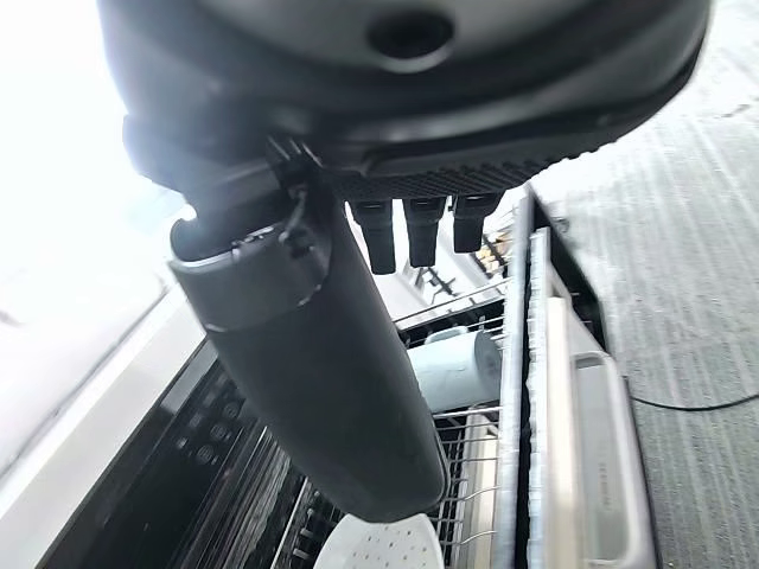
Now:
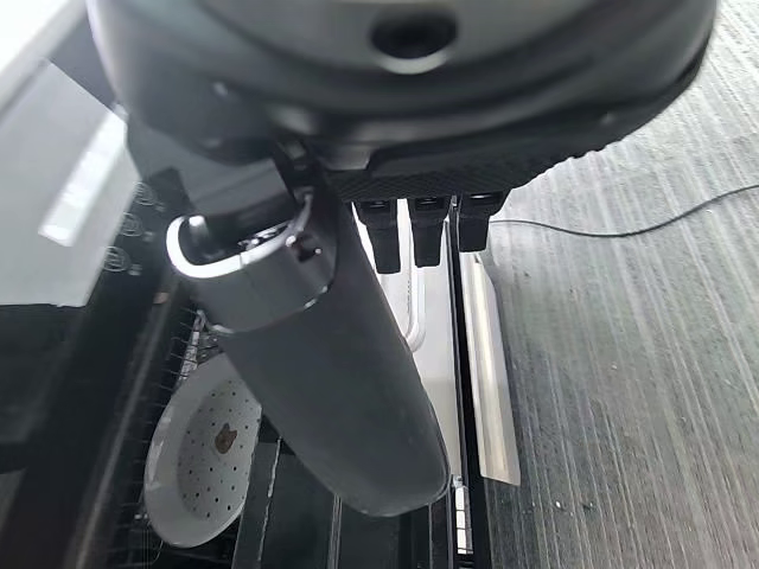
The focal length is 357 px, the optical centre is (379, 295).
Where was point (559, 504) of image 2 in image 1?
out of view
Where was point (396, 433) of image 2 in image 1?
on the gripper
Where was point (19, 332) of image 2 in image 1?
[131, 512]
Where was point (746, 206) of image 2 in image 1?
out of view
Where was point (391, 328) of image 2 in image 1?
on the gripper
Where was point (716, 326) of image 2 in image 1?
out of view
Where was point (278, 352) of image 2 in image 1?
on the gripper
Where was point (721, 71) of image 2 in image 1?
out of view
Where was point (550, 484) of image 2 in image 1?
out of view
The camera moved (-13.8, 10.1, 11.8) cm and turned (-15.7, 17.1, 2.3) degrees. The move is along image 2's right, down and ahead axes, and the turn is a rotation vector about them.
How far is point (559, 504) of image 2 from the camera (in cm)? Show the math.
In image 1: out of view, so can't triangulate
Depth ≈ 55.1 cm
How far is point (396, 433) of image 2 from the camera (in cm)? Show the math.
In image 1: it moves with the camera, so can't triangulate
Depth ≈ 8.3 cm
